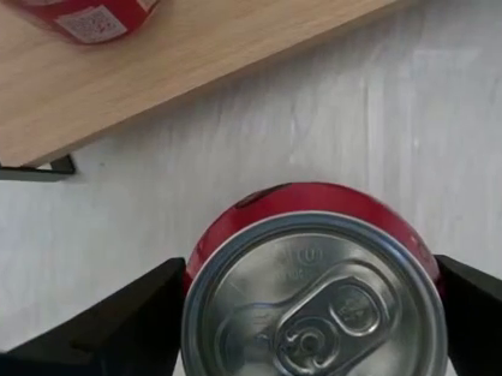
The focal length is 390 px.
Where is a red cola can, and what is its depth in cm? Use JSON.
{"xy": [314, 326], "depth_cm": 8.3}
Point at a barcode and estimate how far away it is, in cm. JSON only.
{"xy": [93, 24], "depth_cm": 12.5}
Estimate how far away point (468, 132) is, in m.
0.196
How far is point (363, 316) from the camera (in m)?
0.083
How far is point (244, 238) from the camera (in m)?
0.082
